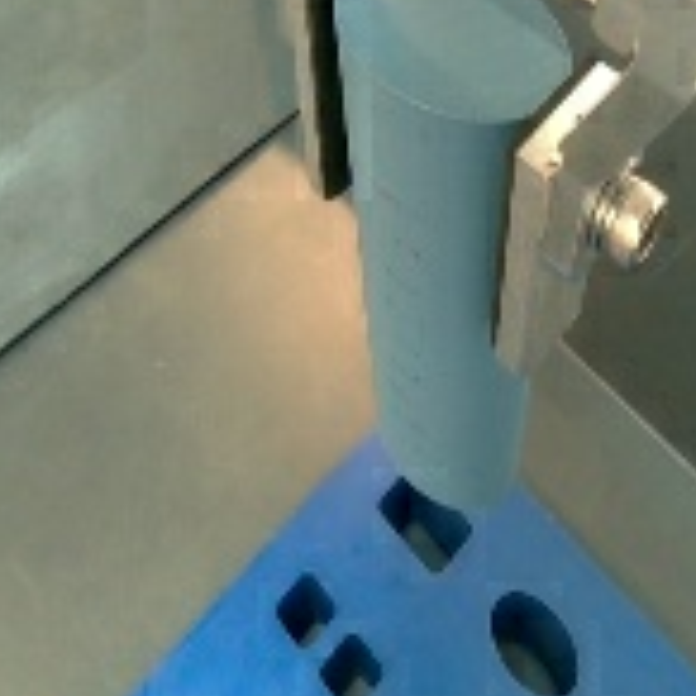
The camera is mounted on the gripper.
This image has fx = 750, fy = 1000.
How distant is the peg located at (445, 235) from the spot at (464, 541)? (in centimetres) Reply in plain English.

As the crow flies, the spot at (464, 541) to the peg located at (445, 235) is 28.3 cm.

Depth reading at the spot at (312, 603)? (in centimetres) Reply in plain English.

From where the picture was taken, the spot at (312, 603) is about 38.3 cm away.

how far away is the spot at (402, 607) from the spot at (126, 312)
(in centimetres) Reply in plain English.

Between the spot at (126, 312) and the spot at (402, 607), the distance is 26.8 cm.

Roughly how far is the spot at (226, 131) from the spot at (312, 603) in the actual scene? (in centimetres) Reply in plain English.

The distance of the spot at (226, 131) from the spot at (312, 603) is about 30.6 cm.

Would the spot at (464, 541) be farther from the viewpoint than the peg located at (445, 235)? Yes or no?

Yes

Along the viewing direction, how far away is the spot at (693, 464)? (in centimetres) Reply in plain English.

The depth at the spot at (693, 464) is 43.1 cm.

How far from the camera would you say the spot at (240, 197) is? (in centimetres) Reply in plain English.

The distance from the camera to the spot at (240, 197) is 56.5 cm.

